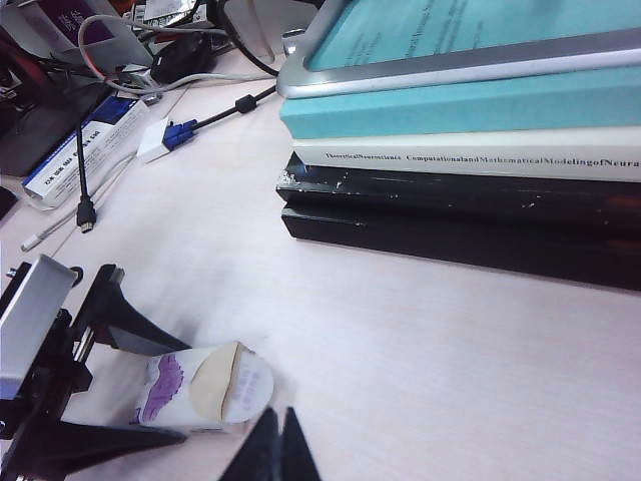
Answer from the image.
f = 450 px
How long does the packet @ (201, 385) measure from end to end? Roughly is fine.
Answer: 90mm
Which one's further back, the blue plug @ (175, 133) or the packet @ (201, 385)?
Answer: The blue plug
Before I do anything, I need to know how wide the packet @ (201, 385) is. Roughly is fine.
Answer: 51mm
